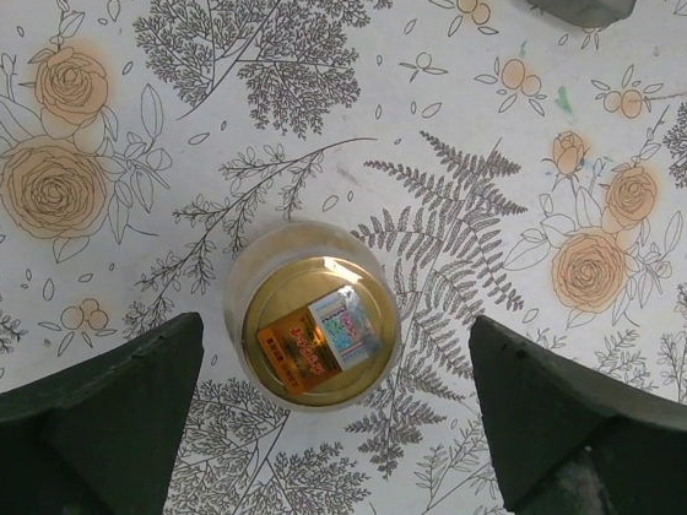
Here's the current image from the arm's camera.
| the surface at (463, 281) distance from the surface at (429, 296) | 0.7 inches |
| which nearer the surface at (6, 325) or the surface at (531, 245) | the surface at (6, 325) |
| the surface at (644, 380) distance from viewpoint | 9.5 inches |
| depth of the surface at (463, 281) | 8.6 inches |
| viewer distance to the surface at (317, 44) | 7.8 inches |
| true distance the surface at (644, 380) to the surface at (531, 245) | 3.8 inches |
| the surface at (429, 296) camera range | 8.5 inches |
